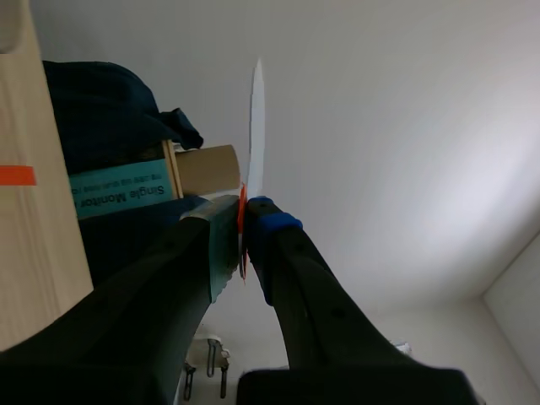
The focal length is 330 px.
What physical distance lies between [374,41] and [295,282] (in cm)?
94.0

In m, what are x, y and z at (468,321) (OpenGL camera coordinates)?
(1.338, -0.839, -2.256)

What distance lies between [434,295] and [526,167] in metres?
1.151

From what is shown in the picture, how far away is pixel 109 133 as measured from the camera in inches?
17.83

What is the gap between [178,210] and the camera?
494mm

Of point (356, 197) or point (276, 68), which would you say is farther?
point (356, 197)

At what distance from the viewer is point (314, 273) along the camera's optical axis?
7.9 centimetres

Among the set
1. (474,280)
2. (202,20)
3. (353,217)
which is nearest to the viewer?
(202,20)

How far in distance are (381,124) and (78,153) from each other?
2.922 ft

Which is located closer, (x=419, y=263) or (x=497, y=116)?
(x=497, y=116)

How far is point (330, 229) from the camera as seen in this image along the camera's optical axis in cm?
144.7

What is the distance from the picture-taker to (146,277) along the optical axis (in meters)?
0.073

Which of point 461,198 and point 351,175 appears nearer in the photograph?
point 351,175

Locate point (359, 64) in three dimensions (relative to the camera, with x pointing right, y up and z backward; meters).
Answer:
(0.233, 0.376, -0.906)

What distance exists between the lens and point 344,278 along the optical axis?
5.921 ft

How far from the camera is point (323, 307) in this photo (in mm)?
68

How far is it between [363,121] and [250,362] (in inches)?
75.29

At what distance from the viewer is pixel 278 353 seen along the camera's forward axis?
229.6cm

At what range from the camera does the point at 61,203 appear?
0.378 metres

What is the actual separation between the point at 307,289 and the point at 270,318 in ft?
6.825

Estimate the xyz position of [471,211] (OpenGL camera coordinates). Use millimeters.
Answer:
(900, -49, -1503)

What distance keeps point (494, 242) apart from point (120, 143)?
1.939m

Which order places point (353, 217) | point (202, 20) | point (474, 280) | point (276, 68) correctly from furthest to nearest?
1. point (474, 280)
2. point (353, 217)
3. point (276, 68)
4. point (202, 20)
